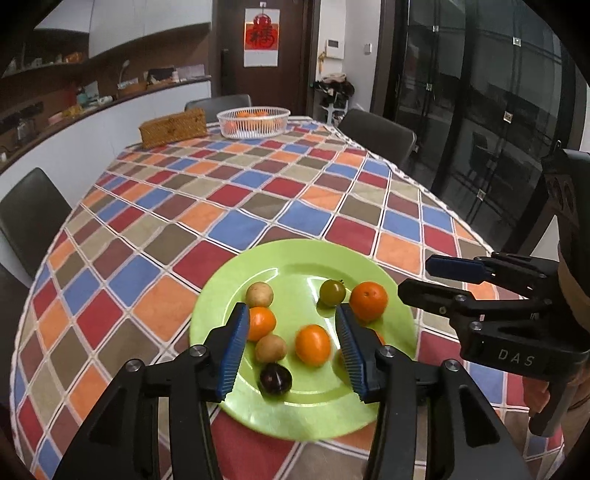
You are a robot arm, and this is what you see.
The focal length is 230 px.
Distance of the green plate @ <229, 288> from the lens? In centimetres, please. Looks like 22.9 cm.
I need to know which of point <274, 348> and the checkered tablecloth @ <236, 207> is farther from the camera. The farther one is the checkered tablecloth @ <236, 207>.
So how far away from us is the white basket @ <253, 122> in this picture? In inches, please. I'd estimate 25.0 in.
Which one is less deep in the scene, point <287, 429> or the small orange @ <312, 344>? Point <287, 429> is closer.
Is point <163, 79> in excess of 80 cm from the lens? Yep.
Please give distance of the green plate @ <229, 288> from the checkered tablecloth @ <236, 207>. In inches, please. My estimate is 7.0 in.
